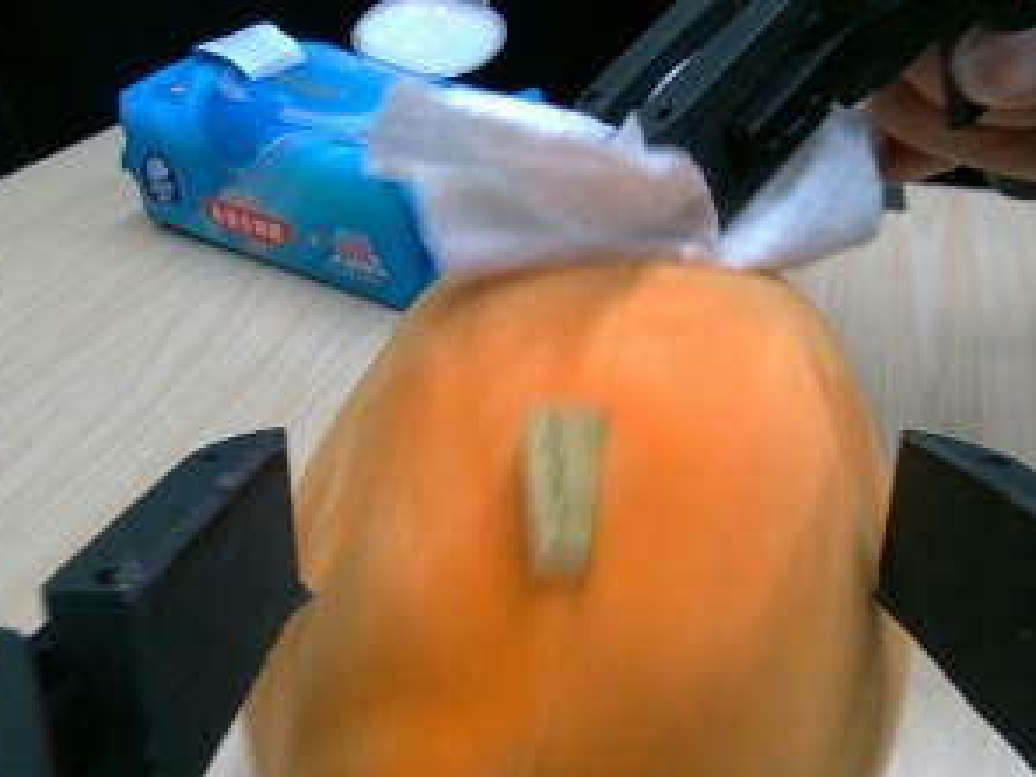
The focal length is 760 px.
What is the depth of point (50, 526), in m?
0.239
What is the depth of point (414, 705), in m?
0.098
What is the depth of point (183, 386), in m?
0.293
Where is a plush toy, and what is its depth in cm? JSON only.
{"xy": [589, 652], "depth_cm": 9.4}
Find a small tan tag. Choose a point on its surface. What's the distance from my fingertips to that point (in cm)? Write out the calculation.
Where the fingertips would meet: pixel (590, 464), depth ≈ 11.2 cm
Small tan tag: pixel (565, 428), depth ≈ 9.9 cm
Forward = object depth − fingertip depth = 9.9 − 11.2 = -1.3 cm
Right of the fingertips ≈ -0.5 cm
Down from the fingertips ≈ -0.5 cm
Straight-line distance = √(forward² + right² + down²) = √((-1.3)² + (-0.5)² + (-0.5)²) = 1.5 cm
